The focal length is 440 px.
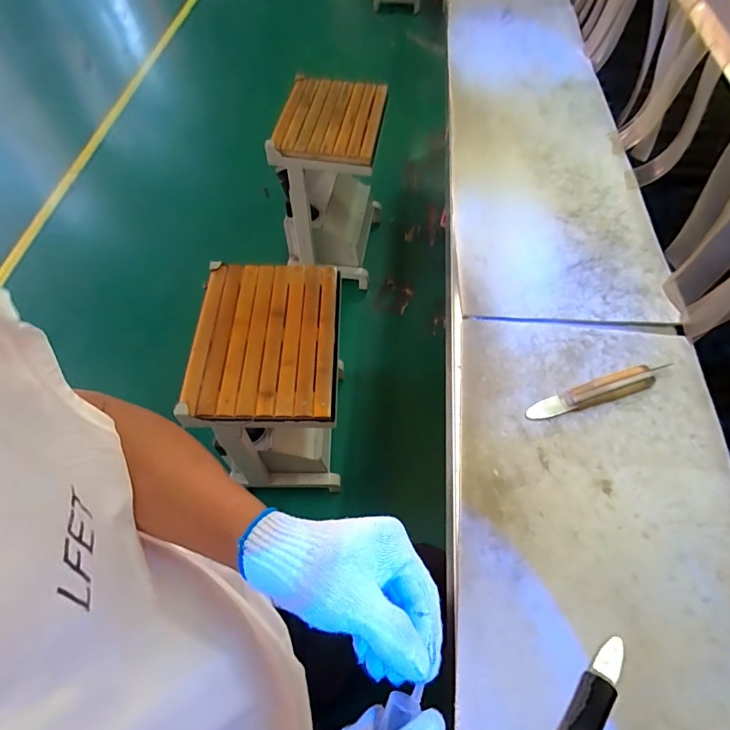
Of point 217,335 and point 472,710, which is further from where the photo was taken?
point 217,335

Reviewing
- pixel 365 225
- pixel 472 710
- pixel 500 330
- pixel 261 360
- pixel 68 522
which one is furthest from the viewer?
pixel 365 225

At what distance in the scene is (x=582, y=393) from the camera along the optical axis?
20.65 inches

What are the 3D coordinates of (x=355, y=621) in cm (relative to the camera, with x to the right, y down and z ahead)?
(-0.6, 16.3, 28.1)

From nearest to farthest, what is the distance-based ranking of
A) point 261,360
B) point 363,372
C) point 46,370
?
point 46,370, point 261,360, point 363,372

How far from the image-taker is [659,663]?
0.396m

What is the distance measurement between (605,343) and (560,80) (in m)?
0.691

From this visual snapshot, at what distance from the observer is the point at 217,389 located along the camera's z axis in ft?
2.760

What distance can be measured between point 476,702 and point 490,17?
1.369 meters

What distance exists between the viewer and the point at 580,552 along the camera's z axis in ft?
1.448

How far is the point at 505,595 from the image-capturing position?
0.422m

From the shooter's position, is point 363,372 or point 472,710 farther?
point 363,372

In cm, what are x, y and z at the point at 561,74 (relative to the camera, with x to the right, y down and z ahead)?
(42.1, -62.1, 94.6)

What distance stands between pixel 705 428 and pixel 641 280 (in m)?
0.230

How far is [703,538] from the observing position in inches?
17.55

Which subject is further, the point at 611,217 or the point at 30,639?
the point at 611,217

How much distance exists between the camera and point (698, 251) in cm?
57.4

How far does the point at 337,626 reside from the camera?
0.937ft

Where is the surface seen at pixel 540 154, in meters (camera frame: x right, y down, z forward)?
(0.314, -0.378, 0.793)

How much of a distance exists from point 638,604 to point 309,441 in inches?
30.69

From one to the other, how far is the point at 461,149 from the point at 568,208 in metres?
0.224

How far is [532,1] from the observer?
3.684ft

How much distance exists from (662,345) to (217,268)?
0.858 m
